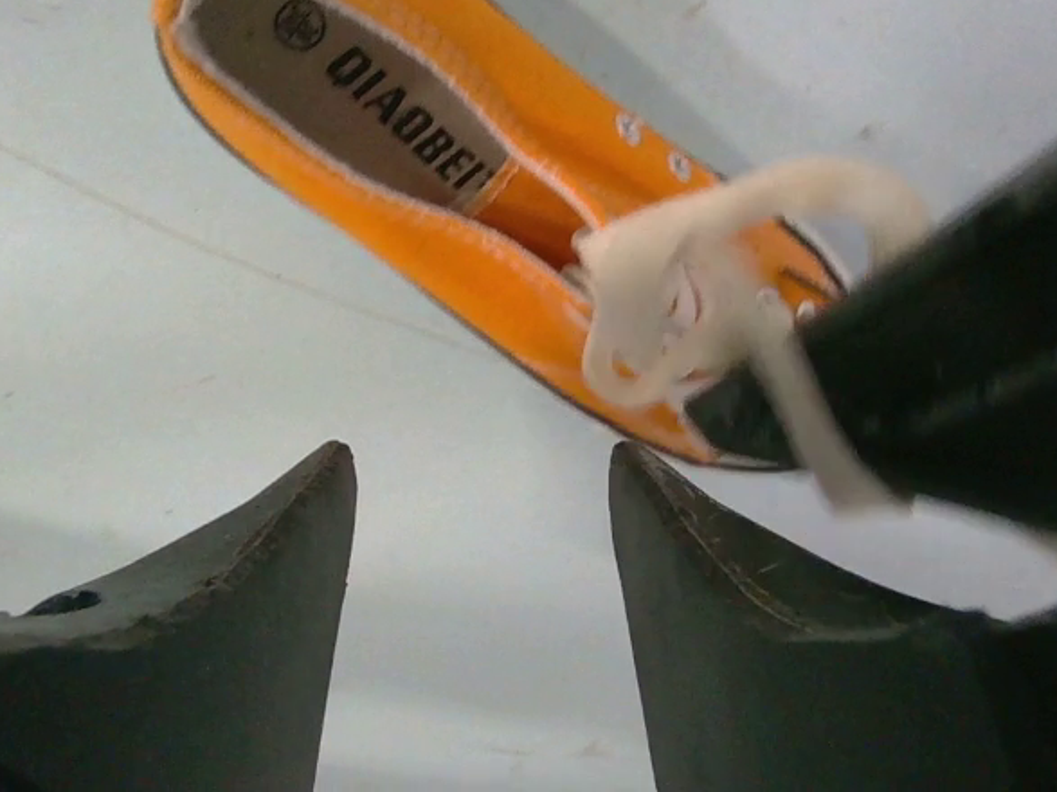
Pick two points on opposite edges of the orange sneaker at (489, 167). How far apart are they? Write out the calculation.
Actual size ≈ 5.9 cm
Opposite edges: (409, 277), (564, 67)
Size in pixels = √((564 - 409)² + (277 - 67)²) = 261 px
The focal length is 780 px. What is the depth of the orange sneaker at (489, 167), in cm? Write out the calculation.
Distance = focal length · actual size / size in pixels = 780 · 5.9 / 261 = 17.6 cm
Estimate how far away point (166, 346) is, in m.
0.227
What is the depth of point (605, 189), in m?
0.173
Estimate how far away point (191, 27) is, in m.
0.123
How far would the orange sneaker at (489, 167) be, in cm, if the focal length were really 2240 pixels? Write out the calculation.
Distance = focal length · actual size / size in pixels = 2240 · 5.9 / 261 = 50.6 cm
